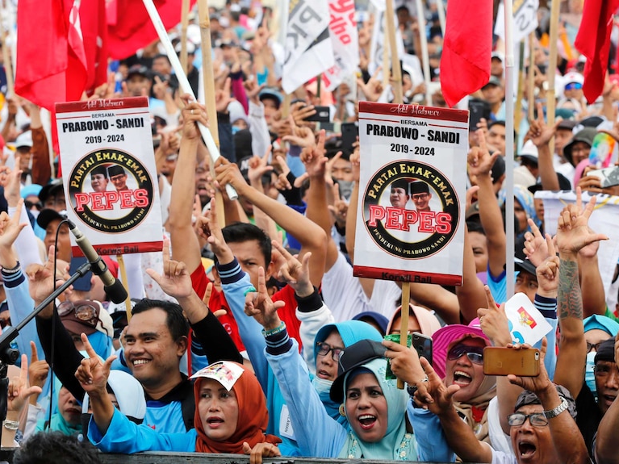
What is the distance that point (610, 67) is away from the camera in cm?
2977

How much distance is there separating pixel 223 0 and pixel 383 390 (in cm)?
3817

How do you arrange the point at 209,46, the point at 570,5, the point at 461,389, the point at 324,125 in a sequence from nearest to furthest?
the point at 461,389 → the point at 209,46 → the point at 324,125 → the point at 570,5

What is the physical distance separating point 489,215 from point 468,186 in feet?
14.7

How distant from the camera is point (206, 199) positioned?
17.2m

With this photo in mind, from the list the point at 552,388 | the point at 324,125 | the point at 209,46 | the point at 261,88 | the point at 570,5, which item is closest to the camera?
the point at 552,388

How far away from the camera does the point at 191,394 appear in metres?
9.89

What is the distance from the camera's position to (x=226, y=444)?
883 cm

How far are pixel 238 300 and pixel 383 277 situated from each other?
50.6 inches

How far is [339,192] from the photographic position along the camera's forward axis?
54.0ft

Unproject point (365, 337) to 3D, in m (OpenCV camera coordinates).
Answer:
(0.27, 0.50, 9.82)

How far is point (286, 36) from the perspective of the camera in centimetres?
1917

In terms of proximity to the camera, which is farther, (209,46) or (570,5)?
(570,5)

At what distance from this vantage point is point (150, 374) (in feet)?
32.3

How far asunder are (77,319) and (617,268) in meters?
4.42

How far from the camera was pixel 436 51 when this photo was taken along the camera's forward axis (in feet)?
104

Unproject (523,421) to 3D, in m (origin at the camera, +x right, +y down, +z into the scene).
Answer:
(0.84, 0.75, 8.24)

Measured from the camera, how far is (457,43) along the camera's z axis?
36.8 feet

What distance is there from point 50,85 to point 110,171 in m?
2.58

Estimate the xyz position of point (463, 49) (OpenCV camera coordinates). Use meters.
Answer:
(0.83, -0.98, 11.19)

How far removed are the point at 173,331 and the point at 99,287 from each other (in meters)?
3.26

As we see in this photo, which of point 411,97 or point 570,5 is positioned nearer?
point 411,97
